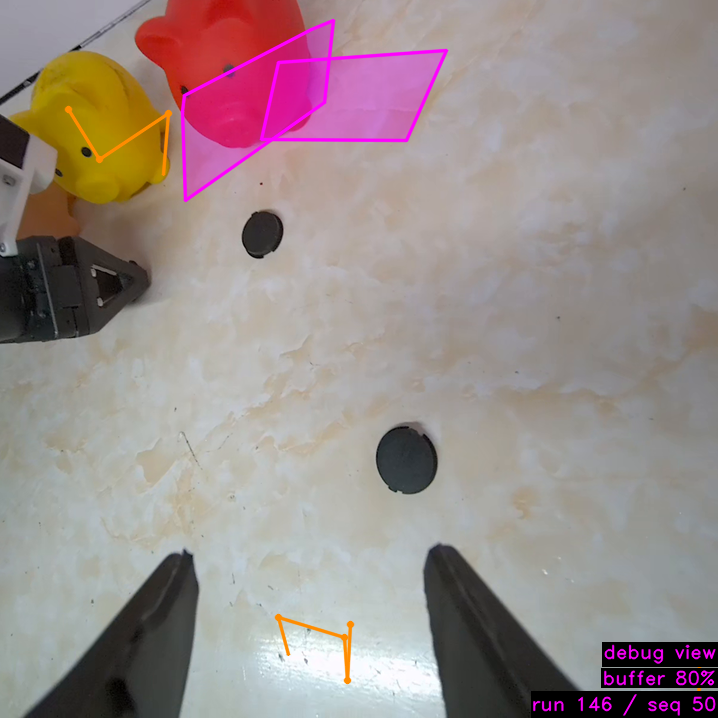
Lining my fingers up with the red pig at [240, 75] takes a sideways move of five centimetres to the left.
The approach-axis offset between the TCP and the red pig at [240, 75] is twenty-five centimetres.
